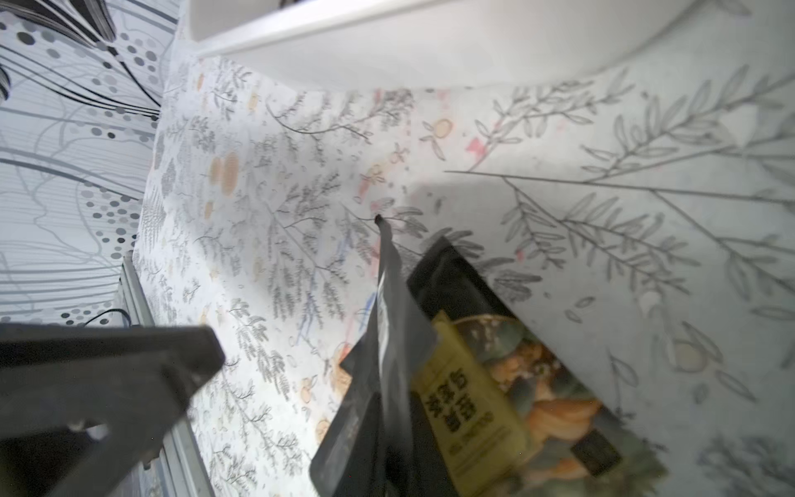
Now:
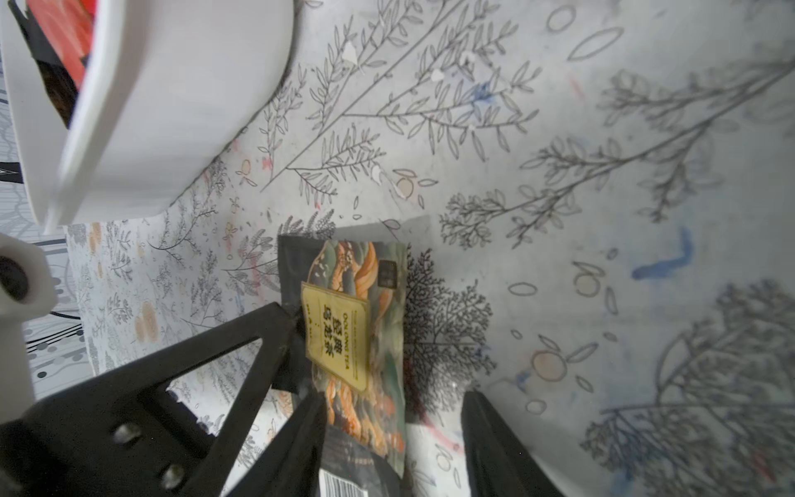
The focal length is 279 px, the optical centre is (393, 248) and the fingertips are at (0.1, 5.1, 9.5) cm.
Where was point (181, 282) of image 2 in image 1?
[284, 171]
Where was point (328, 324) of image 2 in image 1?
[452, 388]
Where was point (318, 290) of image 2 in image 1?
[463, 348]
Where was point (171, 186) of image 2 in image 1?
[341, 85]
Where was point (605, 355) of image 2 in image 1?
out of view
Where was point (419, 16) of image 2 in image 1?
out of view
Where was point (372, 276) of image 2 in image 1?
[569, 431]
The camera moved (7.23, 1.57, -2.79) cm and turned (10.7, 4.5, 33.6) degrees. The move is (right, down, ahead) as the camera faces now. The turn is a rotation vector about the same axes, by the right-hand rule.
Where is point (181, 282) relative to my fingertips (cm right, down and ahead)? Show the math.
Same point in image 1: (284, 171)
Lens distortion: small
Without the rotation = (284, 171) rotated by (-10.7, -4.5, -33.6) degrees = (250, 301)
Disparity in x = 250 - 181 = 69 px
Pixels from centre = 250 - 393 = -143 px
Depth = (focal length * move right - pixels from centre * move ahead) / disparity = (279 * 7.23 - (-143) * (-2.79)) / 69 = (2017.17 - 398.97) / 69 = 1618.2 / 69 = 23.5 cm
Right of the camera ~ -17.9 cm
Down from the camera ~ 2.7 cm
From the fingertips = (right, down, depth) - fingertips = (-17.9, 2.7, 23.5) - (0.1, 5.1, 9.5) = (-18.0, -2.4, 14.0) cm
Is that point where the fingertips would close? no
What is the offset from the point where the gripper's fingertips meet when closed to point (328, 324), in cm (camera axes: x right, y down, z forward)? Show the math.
Same point in image 1: (452, 388)
Lens distortion: small
Without the rotation = (452, 388) rotated by (-10.7, -4.5, -33.6) degrees = (523, 396)
Disparity in x = 523 - 328 = 195 px
Pixels from centre = 523 - 393 = 130 px
Depth = (focal length * move right - pixels from centre * move ahead) / disparity = (279 * 7.23 - 130 * (-2.79)) / 195 = (2017.17 - (-362.7)) / 195 = 2379.87 / 195 = 12.2 cm
Right of the camera ~ -2.8 cm
Down from the camera ~ 3.1 cm
From the fingertips = (right, down, depth) - fingertips = (-2.8, 3.1, 12.2) - (0.1, 5.1, 9.5) = (-2.9, -2.0, 2.7) cm
Is that point where the fingertips would close? no
